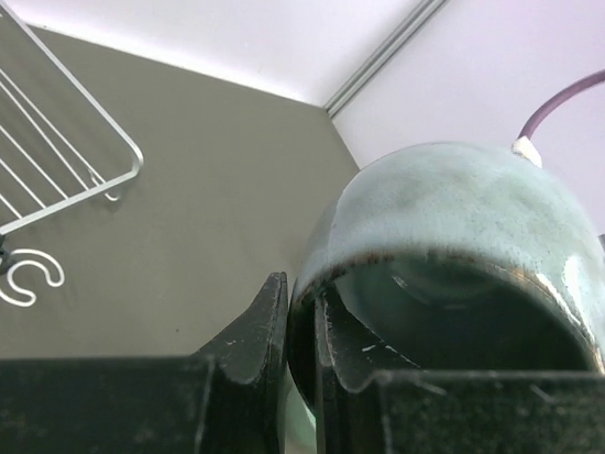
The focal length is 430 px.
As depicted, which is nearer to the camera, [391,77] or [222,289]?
[222,289]

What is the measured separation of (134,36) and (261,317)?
2.308 feet

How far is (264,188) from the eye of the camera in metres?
0.692

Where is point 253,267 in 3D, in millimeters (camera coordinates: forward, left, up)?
(578, 66, -55)

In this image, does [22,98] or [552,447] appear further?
[22,98]

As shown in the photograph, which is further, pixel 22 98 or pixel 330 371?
pixel 22 98

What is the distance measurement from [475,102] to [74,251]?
2.475ft

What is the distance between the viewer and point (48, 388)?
32mm

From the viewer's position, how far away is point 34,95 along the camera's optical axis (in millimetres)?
505

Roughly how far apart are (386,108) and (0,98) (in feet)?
2.436

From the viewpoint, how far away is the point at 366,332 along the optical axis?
0.093 meters

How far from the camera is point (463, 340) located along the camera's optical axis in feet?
0.520

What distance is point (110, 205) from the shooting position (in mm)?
487

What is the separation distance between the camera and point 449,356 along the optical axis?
15.8 cm

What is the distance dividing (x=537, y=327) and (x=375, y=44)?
91.9cm

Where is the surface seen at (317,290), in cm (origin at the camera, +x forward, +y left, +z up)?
(11.2, -0.4, -1.7)

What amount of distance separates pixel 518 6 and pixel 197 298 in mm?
770

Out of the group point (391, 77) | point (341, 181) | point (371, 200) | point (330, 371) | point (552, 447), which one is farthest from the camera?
point (391, 77)

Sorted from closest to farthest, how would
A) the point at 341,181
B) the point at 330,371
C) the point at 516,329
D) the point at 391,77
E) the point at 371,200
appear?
the point at 330,371, the point at 371,200, the point at 516,329, the point at 341,181, the point at 391,77

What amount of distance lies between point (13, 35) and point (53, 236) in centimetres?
30.0

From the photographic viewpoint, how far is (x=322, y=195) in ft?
2.610

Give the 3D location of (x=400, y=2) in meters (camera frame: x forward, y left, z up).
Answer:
(0.869, -0.200, 0.455)

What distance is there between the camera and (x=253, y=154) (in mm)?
727
